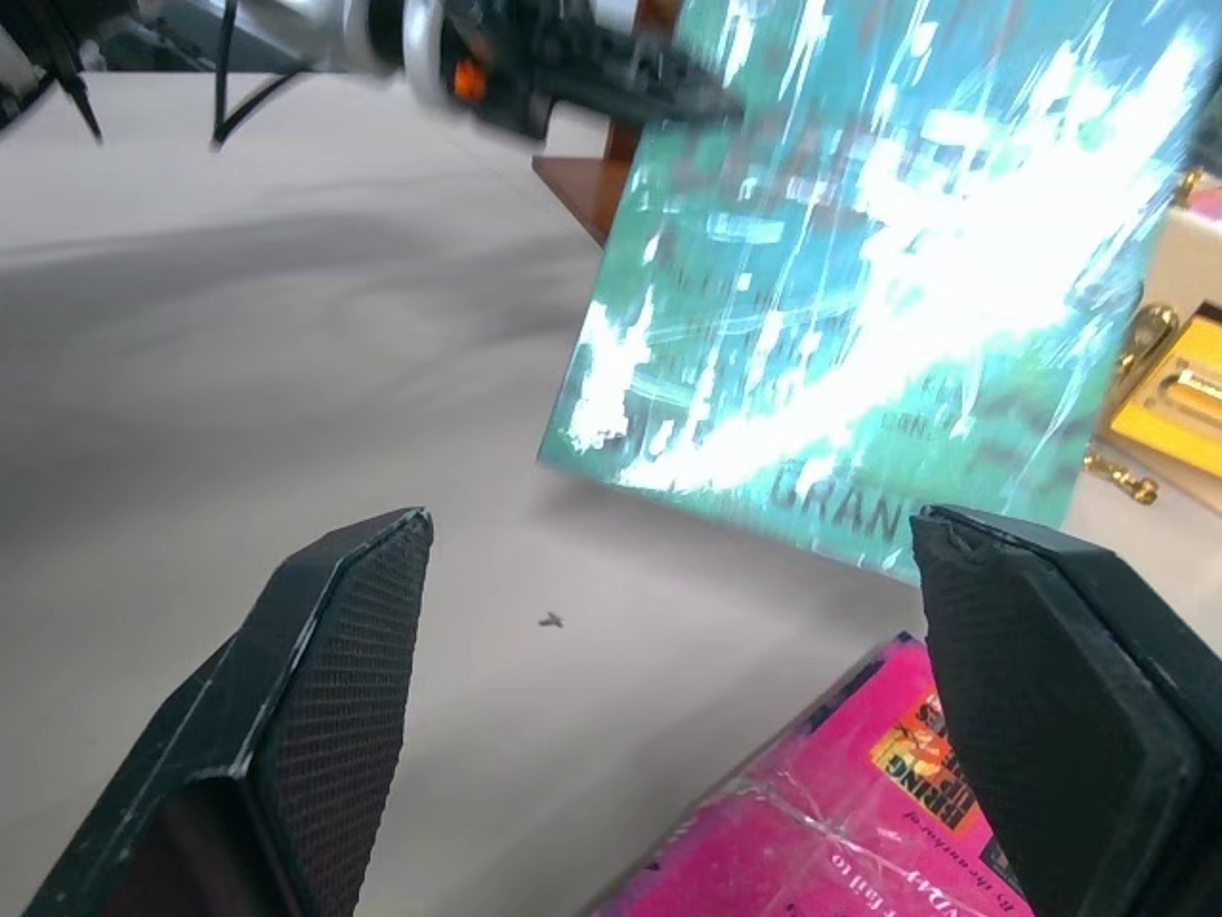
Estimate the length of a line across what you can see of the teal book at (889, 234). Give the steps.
Real size ≈ 16.0 cm
Endpoints: (638, 153), (1130, 313)
Size in pixels = √((1130 − 638)² + (313 − 153)²) = 517 px
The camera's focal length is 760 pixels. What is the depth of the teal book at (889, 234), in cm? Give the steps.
Depth = focal length × real size ÷ size in pixels = 760 × 16.0 ÷ 517 = 23.5 cm
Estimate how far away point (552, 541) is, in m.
0.279
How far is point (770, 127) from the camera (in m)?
0.246
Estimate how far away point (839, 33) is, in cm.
24.2
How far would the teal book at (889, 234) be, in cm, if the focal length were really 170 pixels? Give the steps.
Depth = focal length × real size ÷ size in pixels = 170 × 16.0 ÷ 517 = 5.3 cm
